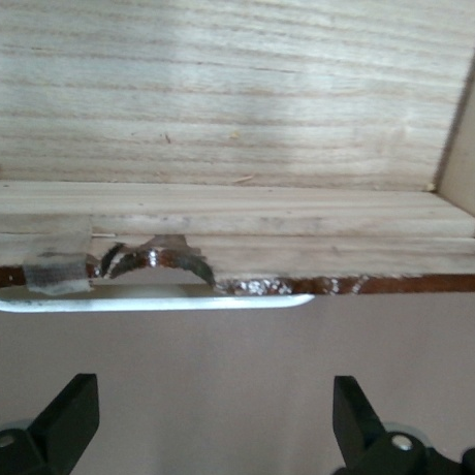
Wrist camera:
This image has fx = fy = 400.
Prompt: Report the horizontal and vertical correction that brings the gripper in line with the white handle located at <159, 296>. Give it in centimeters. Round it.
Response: 3 cm left, then 4 cm up.

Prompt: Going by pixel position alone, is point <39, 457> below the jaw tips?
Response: Yes.

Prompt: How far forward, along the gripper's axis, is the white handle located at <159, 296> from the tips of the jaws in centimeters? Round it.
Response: About 4 cm.

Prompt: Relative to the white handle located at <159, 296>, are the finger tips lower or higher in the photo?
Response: Lower.

